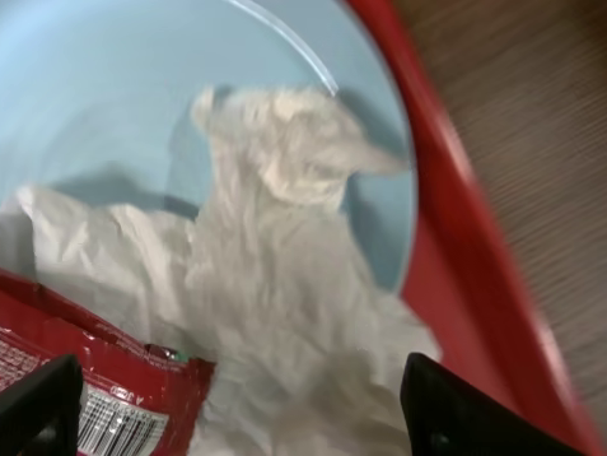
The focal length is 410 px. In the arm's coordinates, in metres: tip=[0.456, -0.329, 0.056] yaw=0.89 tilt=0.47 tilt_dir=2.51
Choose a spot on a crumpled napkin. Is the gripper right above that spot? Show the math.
Crumpled napkin: at (271, 278)
Where the gripper would land: (245, 342)
Gap right in the picture ~ 0.007 m
Gap up in the picture ~ 0.020 m
Picture right, in the arm's axes = (cos(yaw), sin(yaw)) = (cos(0.89), sin(0.89)) = (0.629, 0.777)
Picture up, in the arm's axes = (-sin(yaw), cos(yaw)) = (-0.777, 0.629)
Move = gap right * picture right + gap up * picture up = 0.007 * (0.629, 0.777) + 0.020 * (-0.777, 0.629) = (-0.011, 0.018) m
New position = tip + move = (0.456, -0.329) + (-0.011, 0.018) = (0.445, -0.311) m
Distance to move = sqrt((-0.011)**2 + 0.018**2) = 0.021 m
Lined up (within 0.02 m)? 0.021 >= 0.02, so no
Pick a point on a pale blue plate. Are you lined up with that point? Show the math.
Pale blue plate: at (93, 101)
Where the gripper would land: (245, 342)
Gap right in the picture ~ -0.056 m
Gap up in the picture ~ 0.079 m
Picture right, in the arm's axes = (cos(yaw), sin(yaw)) = (cos(0.89), sin(0.89)) = (0.629, 0.777)
Picture up, in the arm's axes = (-sin(yaw), cos(yaw)) = (-0.777, 0.629)
Move = gap right * picture right + gap up * picture up = -0.056 * (0.629, 0.777) + 0.079 * (-0.777, 0.629) = (-0.097, 0.006) m
New position = tip + move = (0.456, -0.329) + (-0.097, 0.006) = (0.359, -0.323) m
Distance to move = sqrt((-0.097)**2 + 0.006**2) = 0.097 m
Lined up (within 0.02 m)? 0.097 >= 0.02, so no
